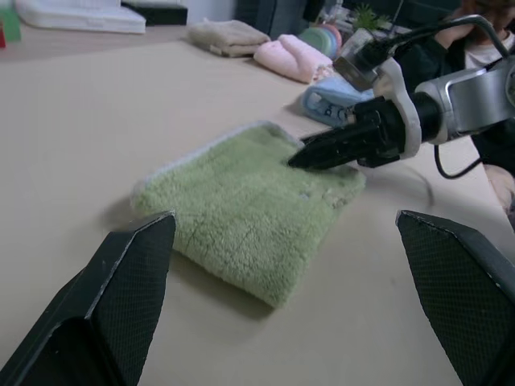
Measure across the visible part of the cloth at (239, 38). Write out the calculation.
Real span ~ 16.5 cm
Endpoints: (189, 38), (269, 38)
Apparent span = 269 - 189 = 80 px
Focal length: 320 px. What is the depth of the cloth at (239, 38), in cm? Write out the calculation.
Depth = focal length * real span / apparent span = 320 * 16.5 / 80 = 66.0 cm
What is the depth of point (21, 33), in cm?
46.1
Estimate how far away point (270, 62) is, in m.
0.604
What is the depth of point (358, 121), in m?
0.268
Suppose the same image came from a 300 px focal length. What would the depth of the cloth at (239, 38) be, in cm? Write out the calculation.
Depth = focal length * real span / apparent span = 300 * 16.5 / 80 = 61.9 cm
